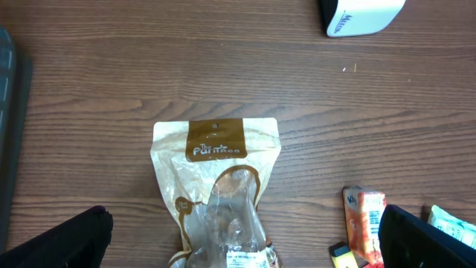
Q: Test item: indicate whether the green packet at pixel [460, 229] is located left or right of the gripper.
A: right
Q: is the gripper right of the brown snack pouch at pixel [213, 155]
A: yes
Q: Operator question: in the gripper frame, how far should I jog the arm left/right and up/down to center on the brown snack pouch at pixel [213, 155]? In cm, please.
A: 3cm to the left and 7cm down
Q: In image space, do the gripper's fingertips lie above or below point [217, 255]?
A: above
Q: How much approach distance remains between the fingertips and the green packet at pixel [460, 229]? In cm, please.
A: roughly 14cm
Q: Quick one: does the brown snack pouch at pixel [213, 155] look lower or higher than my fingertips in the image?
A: higher
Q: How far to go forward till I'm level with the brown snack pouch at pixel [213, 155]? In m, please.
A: roughly 0.16m
